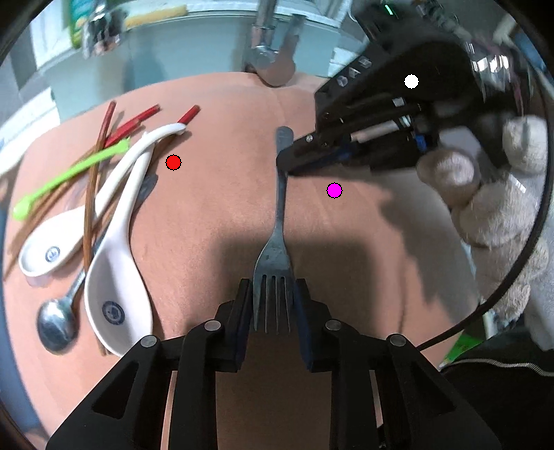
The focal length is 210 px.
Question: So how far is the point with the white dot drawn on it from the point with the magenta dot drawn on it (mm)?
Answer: about 112 millimetres

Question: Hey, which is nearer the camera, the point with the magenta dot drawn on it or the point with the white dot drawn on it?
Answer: the point with the white dot drawn on it

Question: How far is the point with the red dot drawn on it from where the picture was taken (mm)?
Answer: about 146 millimetres

